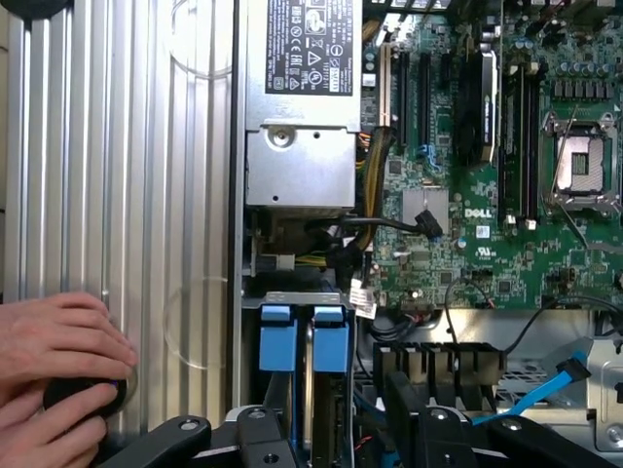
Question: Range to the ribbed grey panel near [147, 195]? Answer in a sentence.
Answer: The distance between the camera and the ribbed grey panel near [147, 195] comes out to 38.9 cm.

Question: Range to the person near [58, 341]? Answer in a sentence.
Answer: The distance between the camera and the person near [58, 341] comes out to 32.3 cm.

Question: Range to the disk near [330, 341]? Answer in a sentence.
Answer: The distance between the camera and the disk near [330, 341] comes out to 23.1 cm.

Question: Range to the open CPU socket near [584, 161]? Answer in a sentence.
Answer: The distance between the camera and the open CPU socket near [584, 161] comes out to 37.5 cm.

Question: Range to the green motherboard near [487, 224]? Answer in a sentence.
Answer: The distance between the camera and the green motherboard near [487, 224] comes out to 37.4 cm.

